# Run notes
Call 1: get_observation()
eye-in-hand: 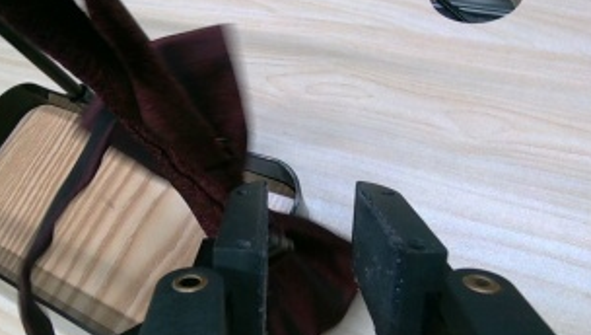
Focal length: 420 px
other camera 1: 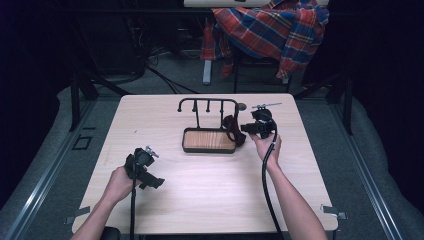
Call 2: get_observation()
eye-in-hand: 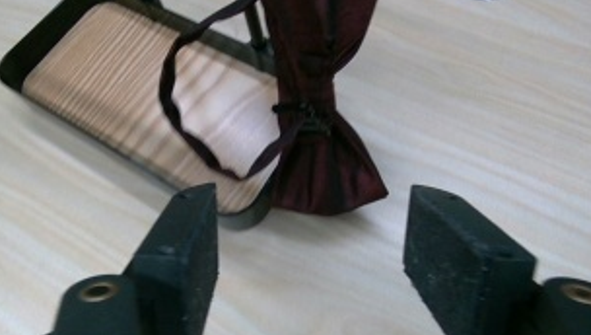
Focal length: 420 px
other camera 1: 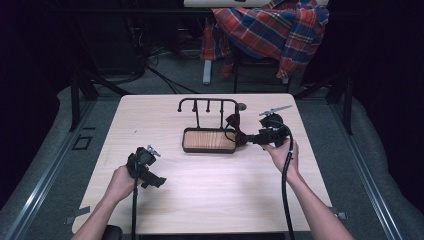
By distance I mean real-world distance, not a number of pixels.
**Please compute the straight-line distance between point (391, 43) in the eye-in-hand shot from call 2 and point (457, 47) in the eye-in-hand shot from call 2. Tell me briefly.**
Approximately 4.2 cm.

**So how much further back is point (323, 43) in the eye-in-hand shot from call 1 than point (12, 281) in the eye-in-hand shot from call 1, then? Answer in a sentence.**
That's about 4.4 cm.

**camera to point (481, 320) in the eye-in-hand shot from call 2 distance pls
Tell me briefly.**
About 7.3 cm.

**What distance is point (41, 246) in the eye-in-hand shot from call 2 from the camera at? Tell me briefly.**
Somewhere near 24.0 cm.

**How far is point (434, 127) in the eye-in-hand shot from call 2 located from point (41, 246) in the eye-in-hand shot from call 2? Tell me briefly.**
24.3 cm

